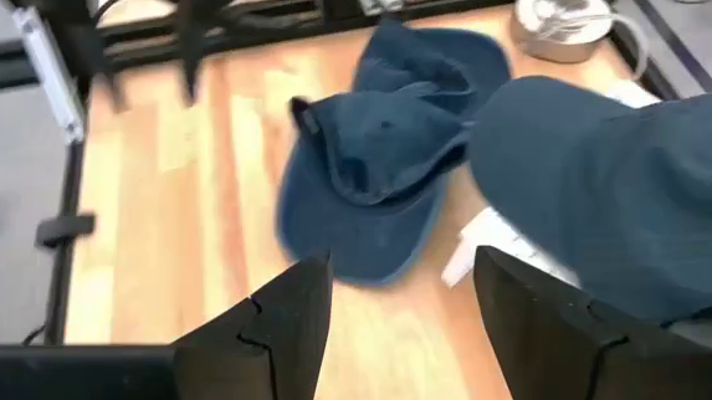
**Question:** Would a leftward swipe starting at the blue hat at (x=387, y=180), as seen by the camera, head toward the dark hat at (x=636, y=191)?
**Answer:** no

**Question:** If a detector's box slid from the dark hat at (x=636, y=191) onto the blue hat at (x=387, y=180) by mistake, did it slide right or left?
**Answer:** left

